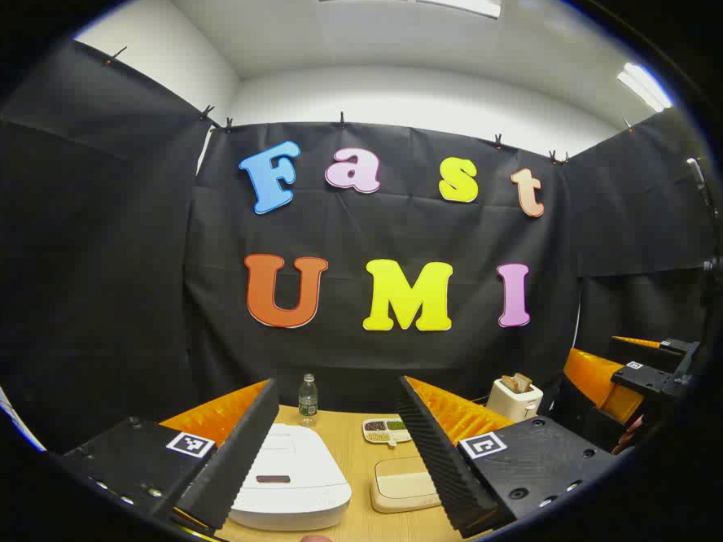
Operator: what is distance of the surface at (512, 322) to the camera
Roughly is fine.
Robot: 901 mm.
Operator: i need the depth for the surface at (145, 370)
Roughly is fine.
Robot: 594 mm.
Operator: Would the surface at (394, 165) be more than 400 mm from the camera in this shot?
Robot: Yes.
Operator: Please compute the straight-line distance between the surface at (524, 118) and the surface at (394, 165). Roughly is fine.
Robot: 1033 mm.
